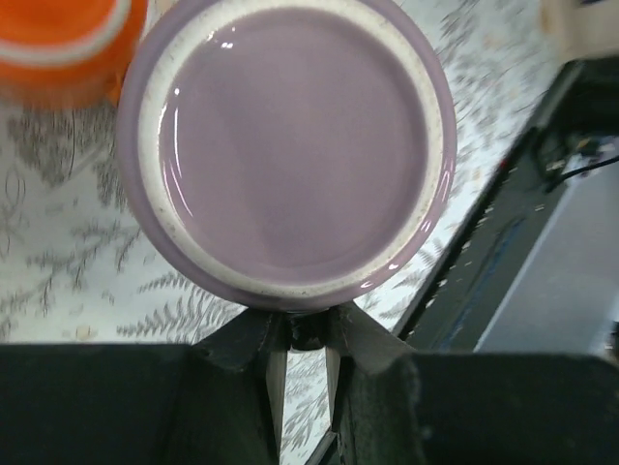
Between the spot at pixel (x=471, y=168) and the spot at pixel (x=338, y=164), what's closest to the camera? In this photo, of the spot at pixel (x=471, y=168) and the spot at pixel (x=338, y=164), the one closer to the camera is the spot at pixel (x=338, y=164).
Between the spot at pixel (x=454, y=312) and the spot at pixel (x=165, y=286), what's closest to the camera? In this photo, of the spot at pixel (x=454, y=312) and the spot at pixel (x=165, y=286), the one closer to the camera is the spot at pixel (x=165, y=286).
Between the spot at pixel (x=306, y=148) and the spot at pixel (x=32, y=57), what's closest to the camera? In this photo, of the spot at pixel (x=306, y=148) and the spot at pixel (x=32, y=57), the one closer to the camera is the spot at pixel (x=306, y=148).
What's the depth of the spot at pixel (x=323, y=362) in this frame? Seen from the camera, the spot at pixel (x=323, y=362) lies at a depth of 13.4 in.
